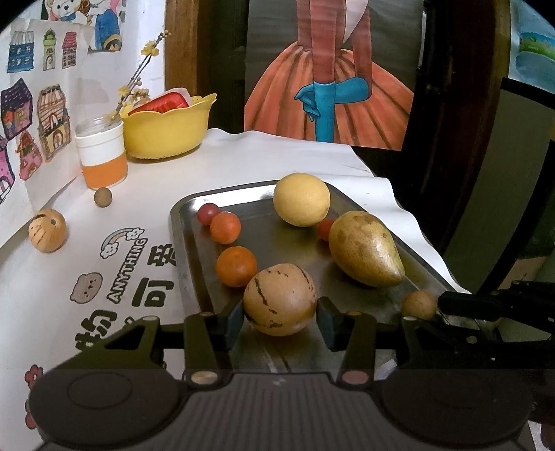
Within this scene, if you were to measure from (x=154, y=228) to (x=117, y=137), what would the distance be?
0.596 feet

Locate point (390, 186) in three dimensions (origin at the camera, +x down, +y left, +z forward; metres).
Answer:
(-0.083, -0.167, 0.358)

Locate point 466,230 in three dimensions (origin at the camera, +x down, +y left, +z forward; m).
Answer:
(-0.036, -0.638, 0.713)

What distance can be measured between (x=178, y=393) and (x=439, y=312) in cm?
20.1

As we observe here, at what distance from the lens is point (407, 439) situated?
0.112 feet

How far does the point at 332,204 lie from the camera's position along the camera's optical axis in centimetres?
31.0

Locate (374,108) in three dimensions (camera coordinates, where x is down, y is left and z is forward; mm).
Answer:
(-460, -330, 768)

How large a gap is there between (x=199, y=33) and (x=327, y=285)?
23.81 inches

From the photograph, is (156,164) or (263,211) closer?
(263,211)

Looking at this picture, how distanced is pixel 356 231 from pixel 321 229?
0.208 ft

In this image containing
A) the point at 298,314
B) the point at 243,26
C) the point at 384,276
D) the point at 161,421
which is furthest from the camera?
the point at 243,26

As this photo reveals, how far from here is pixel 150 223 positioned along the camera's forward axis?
0.875 feet

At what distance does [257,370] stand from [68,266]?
8.52 inches

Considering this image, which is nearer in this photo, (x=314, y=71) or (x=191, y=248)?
(x=191, y=248)

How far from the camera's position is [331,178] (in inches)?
14.71

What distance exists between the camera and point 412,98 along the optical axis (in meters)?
0.74

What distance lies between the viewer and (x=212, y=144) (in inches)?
19.50

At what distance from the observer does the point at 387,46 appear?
2.042ft

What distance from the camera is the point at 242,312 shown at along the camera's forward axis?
141 mm

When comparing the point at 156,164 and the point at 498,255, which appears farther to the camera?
the point at 498,255

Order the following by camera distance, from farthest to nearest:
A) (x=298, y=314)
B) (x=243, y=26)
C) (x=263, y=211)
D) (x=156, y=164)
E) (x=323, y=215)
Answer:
(x=243, y=26)
(x=156, y=164)
(x=263, y=211)
(x=323, y=215)
(x=298, y=314)

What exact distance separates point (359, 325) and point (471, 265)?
91.4 cm

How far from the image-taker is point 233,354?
0.15 meters
